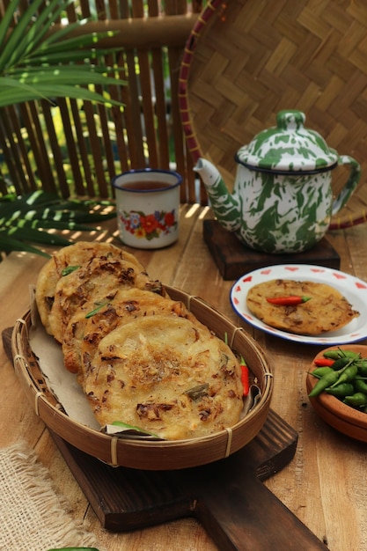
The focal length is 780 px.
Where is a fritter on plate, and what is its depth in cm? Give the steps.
Location: (304, 312)
Edge pixels: (246, 298), (358, 315)
Size in pixels = sqrt((358 - 246)^2 + (315 - 298)^2) = 113 px
True size: about 11.9 cm
Depth = focal length * true size / size in pixels = 780 * 11.9 / 113 = 82.1 cm
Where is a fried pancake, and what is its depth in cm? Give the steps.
Location: (165, 378)
Edge pixels: (91, 367), (242, 392)
Size in pixels = sqrt((242 - 91)^2 + (392 - 367)^2) = 153 px
True size: about 12.6 cm
Depth = focal length * true size / size in pixels = 780 * 12.6 / 153 = 64.2 cm
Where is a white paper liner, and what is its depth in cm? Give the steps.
Location: (71, 385)
Edge pixels: (29, 343), (242, 417)
Size in pixels = sqrt((242 - 29)^2 + (417 - 343)^2) = 225 px
True size: about 20.2 cm
Depth = focal length * true size / size in pixels = 780 * 20.2 / 225 = 70.0 cm
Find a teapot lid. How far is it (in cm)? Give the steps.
Location: (288, 148)
Edge pixels: (240, 148), (336, 152)
Size in pixels = sqrt((336 - 240)^2 + (152 - 148)^2) = 96 px
True size: about 11.4 cm
Depth = focal length * true size / size in pixels = 780 * 11.4 / 96 = 92.6 cm
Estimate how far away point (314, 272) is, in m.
0.922
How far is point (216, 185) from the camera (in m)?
0.950
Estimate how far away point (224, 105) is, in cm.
107.7
